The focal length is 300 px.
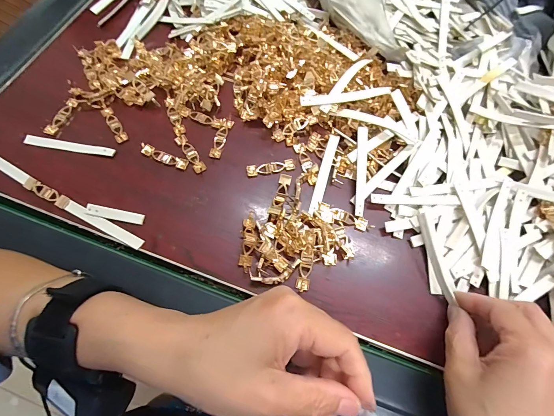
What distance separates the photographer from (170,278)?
27.8cm

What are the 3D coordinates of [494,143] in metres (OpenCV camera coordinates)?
(0.244, -0.072, 0.345)

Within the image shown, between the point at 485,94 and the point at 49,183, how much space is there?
481 mm

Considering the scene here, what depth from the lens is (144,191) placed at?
30.3 centimetres

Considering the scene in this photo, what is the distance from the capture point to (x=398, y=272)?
0.286m

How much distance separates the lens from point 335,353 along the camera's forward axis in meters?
0.181

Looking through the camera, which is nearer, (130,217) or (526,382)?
(526,382)

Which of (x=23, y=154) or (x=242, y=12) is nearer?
(x=23, y=154)

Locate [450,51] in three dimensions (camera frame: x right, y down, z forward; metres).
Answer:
(0.214, -0.193, 0.377)

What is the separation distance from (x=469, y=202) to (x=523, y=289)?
8.8 centimetres

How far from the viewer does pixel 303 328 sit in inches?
6.80

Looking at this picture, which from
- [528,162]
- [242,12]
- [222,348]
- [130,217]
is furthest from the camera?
[242,12]

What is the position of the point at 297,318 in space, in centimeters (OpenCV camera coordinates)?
(1.2, 6.3, 17.3)

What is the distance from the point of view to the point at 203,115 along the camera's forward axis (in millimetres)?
339

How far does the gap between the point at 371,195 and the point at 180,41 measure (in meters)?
0.303

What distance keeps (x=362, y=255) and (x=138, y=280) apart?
211 mm

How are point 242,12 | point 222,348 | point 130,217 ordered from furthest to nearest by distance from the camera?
1. point 242,12
2. point 130,217
3. point 222,348

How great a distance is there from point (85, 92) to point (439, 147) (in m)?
0.394

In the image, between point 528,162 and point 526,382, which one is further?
point 528,162

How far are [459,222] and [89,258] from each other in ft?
1.160

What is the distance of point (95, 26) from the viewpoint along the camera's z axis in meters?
0.390

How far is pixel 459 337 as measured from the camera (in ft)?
0.769

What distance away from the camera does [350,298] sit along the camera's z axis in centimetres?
27.5
